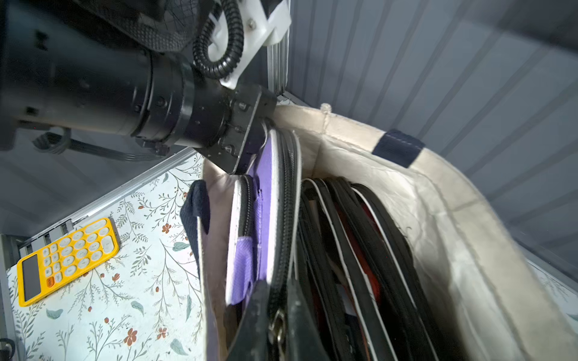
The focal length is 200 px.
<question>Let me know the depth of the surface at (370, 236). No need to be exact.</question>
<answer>Roughly 0.21 m from the viewpoint.</answer>
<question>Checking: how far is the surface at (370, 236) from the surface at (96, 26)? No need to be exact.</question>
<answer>roughly 0.24 m</answer>
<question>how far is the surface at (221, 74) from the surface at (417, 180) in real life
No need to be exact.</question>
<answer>About 0.18 m.</answer>
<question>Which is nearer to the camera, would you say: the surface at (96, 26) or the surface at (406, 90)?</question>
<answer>The surface at (96, 26) is nearer the lens.</answer>
